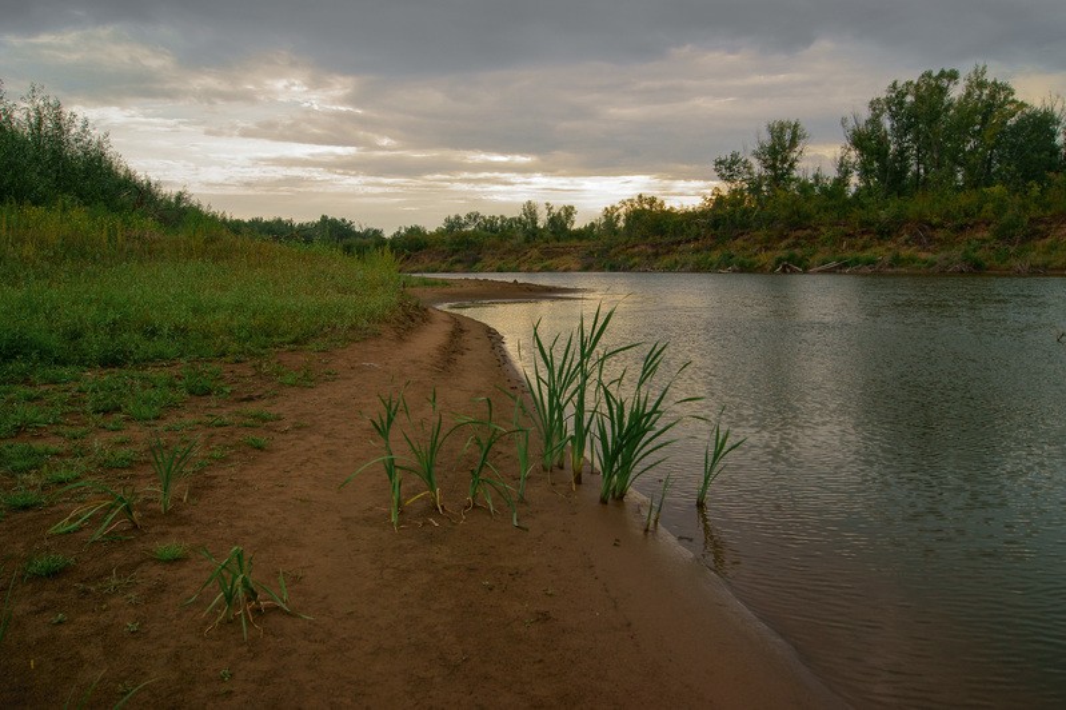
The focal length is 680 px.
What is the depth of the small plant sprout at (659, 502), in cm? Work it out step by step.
Edge pixels: (668, 472), (650, 531)
Real span ≈ 37.9 cm
Span in the image = sqrt((668 - 650)^2 + (531 - 472)^2) = 62 px
Distance = focal length * real span / span in the image = 680 * 37.9 / 62 = 415.7 cm
